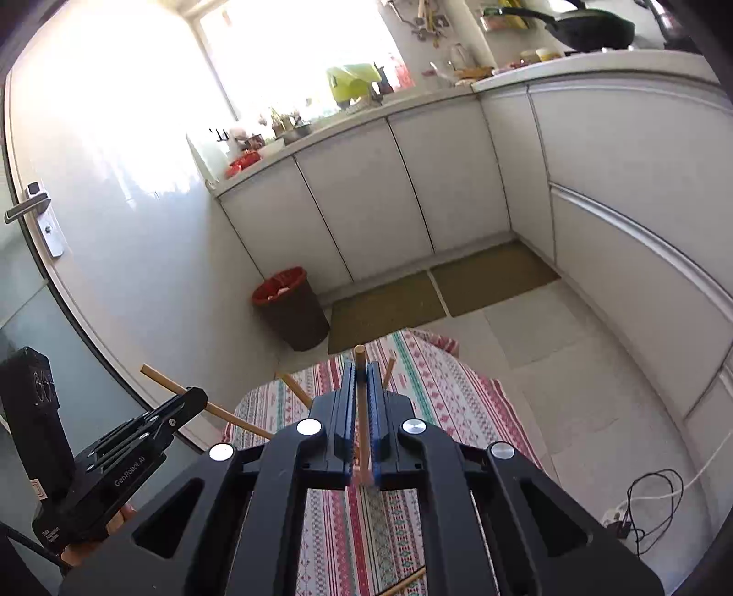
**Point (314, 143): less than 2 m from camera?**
yes

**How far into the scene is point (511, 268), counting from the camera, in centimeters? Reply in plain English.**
Measured from the camera, point (511, 268) is 109 cm away.

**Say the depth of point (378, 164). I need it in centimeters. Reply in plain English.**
Relative to the camera, point (378, 164) sits at a depth of 104 cm.

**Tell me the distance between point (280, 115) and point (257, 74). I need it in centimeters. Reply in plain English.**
In the real scene, point (280, 115) and point (257, 74) are separated by 38 cm, point to point.

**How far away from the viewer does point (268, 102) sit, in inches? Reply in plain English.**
In camera coordinates, point (268, 102) has a depth of 53 in.

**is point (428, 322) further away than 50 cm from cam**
yes

